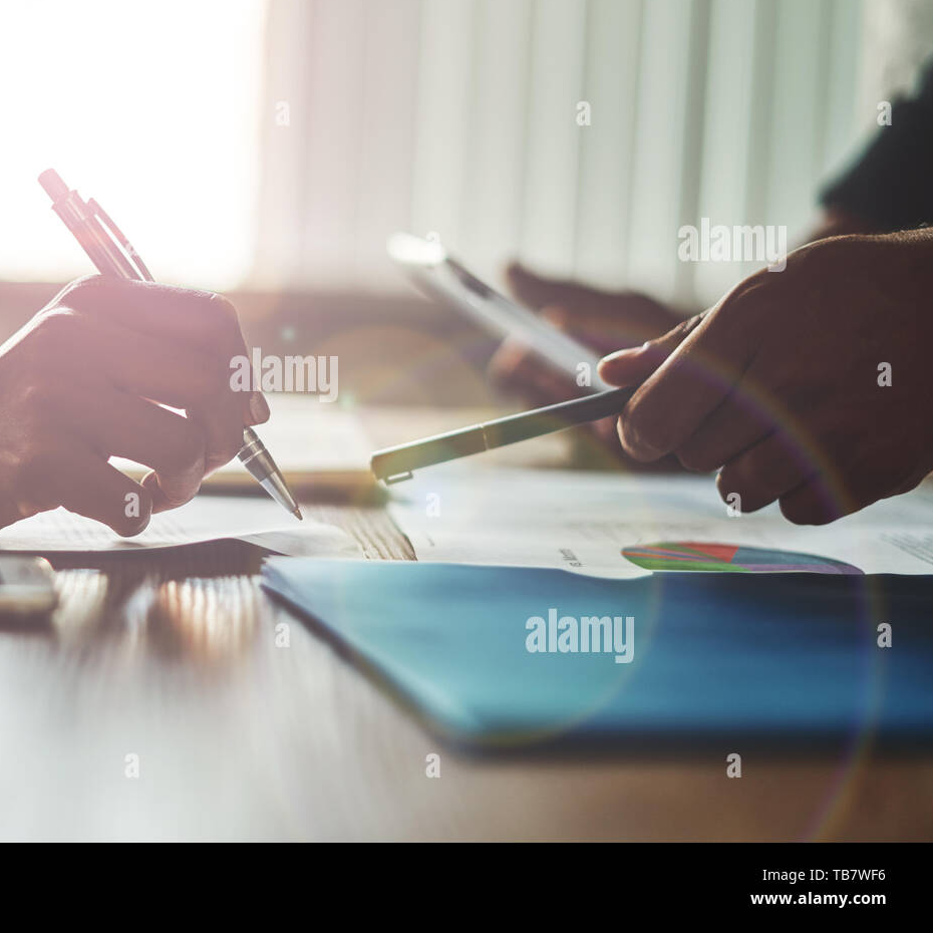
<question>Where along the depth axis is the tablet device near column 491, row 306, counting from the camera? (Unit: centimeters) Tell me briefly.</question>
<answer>The depth of the tablet device near column 491, row 306 is 70.3 centimetres.</answer>
